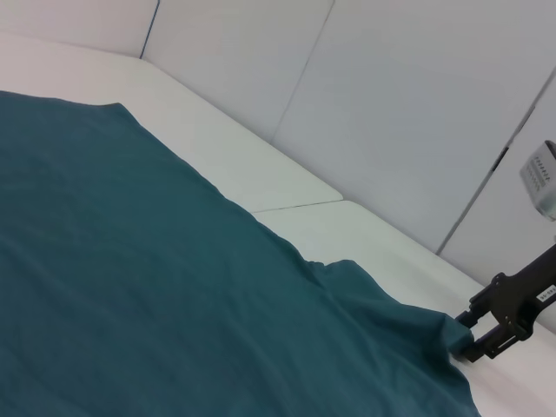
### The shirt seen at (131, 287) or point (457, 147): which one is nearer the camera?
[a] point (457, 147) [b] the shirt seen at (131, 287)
b

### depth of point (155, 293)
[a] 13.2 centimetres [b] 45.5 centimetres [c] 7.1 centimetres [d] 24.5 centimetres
b

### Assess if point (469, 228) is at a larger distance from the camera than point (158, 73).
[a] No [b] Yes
a

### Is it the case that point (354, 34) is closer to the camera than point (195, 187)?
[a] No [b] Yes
a

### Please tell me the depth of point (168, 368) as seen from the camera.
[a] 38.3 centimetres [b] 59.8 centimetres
a

